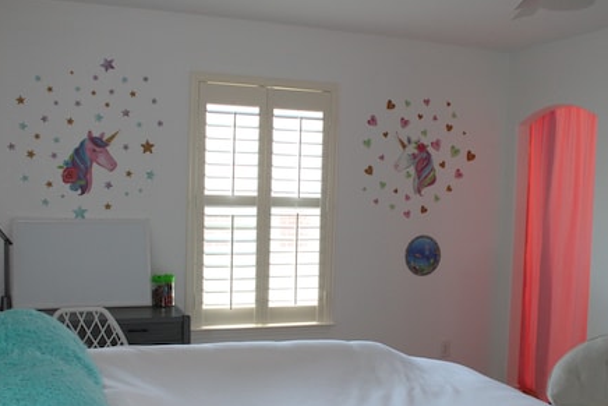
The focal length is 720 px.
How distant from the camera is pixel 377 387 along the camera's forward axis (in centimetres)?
245

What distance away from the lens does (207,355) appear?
2.62 metres

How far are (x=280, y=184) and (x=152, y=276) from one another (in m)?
0.96

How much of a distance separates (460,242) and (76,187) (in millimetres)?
2525

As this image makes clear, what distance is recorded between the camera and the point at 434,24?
4258 mm

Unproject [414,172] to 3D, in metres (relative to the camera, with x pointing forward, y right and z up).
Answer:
(4.75, 0.73, 0.20)

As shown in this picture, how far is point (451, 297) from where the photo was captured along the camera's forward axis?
193 inches

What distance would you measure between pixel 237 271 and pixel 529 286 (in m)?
2.17

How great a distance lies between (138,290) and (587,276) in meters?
2.92

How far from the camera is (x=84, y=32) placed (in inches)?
161

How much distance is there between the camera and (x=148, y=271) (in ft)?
13.6

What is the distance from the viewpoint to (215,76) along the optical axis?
430 cm

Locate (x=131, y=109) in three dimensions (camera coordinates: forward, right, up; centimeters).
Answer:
(416, -99, 53)

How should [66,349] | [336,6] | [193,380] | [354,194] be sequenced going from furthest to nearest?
1. [354,194]
2. [336,6]
3. [193,380]
4. [66,349]

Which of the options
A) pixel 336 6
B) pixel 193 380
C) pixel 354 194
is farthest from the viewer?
pixel 354 194

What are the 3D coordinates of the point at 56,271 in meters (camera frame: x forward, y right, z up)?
(3.99, -1.37, -0.38)

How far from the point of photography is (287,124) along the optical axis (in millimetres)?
4451

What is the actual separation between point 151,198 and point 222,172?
1.47 feet

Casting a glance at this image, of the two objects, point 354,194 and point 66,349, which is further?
point 354,194

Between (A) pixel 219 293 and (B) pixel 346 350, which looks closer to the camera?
(B) pixel 346 350

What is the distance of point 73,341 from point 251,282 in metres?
2.28

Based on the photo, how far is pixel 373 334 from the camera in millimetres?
4692
